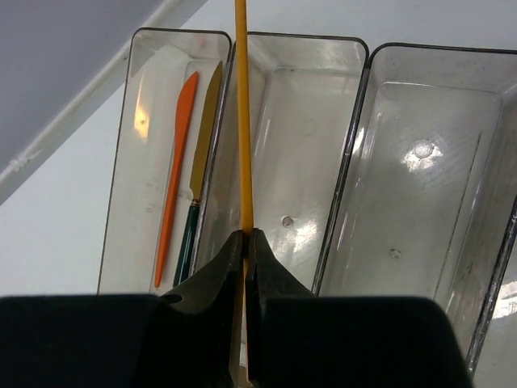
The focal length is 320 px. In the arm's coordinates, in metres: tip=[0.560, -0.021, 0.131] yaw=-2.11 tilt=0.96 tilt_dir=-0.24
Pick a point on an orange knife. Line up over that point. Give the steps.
Orange knife: pixel (174, 178)
Going straight down, the gripper lands at: (304, 225)
Gap right in the picture ~ -0.111 m
Gap up in the picture ~ 0.040 m
Picture right, in the arm's axes = (cos(yaw), sin(yaw)) = (cos(-2.11), sin(-2.11)) = (-0.513, -0.858)
Picture up, in the arm's axes = (-sin(yaw), cos(yaw)) = (0.858, -0.513)
Move = gap right * picture right + gap up * picture up = -0.111 * (-0.513, -0.858) + 0.040 * (0.858, -0.513) = (0.091, 0.075) m
Target = tip + move = (0.560, -0.021) + (0.091, 0.075) = (0.651, 0.054) m
Distance to move = sqrt(0.091**2 + 0.075**2) = 0.118 m
Already lined up (within 0.02 m)? 0.118 >= 0.02, so no
